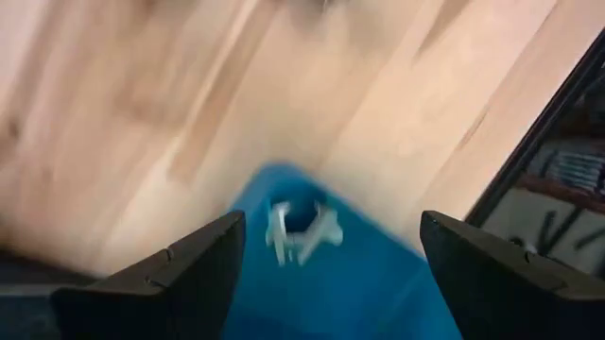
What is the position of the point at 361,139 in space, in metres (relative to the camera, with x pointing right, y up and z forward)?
(0.041, 0.024, 0.222)

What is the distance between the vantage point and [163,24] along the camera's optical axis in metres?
0.170

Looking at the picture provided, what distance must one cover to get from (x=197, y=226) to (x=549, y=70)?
29.9cm

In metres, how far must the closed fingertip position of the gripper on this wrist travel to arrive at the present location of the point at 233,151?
0.114

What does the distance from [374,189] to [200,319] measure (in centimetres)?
18.6

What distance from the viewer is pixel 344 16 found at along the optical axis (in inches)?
7.57

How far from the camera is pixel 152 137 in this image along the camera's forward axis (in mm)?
187

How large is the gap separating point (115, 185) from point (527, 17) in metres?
0.310

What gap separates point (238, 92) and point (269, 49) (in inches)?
1.27

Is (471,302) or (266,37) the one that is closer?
(471,302)

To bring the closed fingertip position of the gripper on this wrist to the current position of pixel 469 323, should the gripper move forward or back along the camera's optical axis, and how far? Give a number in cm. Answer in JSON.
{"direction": "back", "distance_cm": 3.1}

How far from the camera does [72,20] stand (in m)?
0.159

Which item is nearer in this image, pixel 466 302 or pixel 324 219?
pixel 466 302

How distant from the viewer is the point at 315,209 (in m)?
0.225

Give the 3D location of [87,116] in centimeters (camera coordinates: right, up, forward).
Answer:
(-12.5, 3.2, 17.5)

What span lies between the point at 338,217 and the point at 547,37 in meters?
0.213

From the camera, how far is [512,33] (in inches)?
8.87

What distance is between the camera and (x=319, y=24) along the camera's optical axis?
190 mm

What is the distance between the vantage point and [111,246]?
202mm

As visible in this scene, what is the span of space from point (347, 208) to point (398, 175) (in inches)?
1.92

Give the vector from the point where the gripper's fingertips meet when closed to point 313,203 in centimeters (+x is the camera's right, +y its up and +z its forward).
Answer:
(-0.4, -0.3, 11.3)

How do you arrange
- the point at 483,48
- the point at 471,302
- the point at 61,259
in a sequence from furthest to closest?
the point at 483,48, the point at 61,259, the point at 471,302

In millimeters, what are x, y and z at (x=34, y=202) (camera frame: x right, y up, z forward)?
(-162, -18, 182)

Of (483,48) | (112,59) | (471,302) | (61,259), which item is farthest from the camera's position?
(483,48)

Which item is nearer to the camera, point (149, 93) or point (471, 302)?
point (471, 302)

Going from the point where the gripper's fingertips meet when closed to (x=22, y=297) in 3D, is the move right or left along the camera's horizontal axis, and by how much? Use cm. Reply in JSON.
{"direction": "left", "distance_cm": 4.2}

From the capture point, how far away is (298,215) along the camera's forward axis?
22.4 centimetres
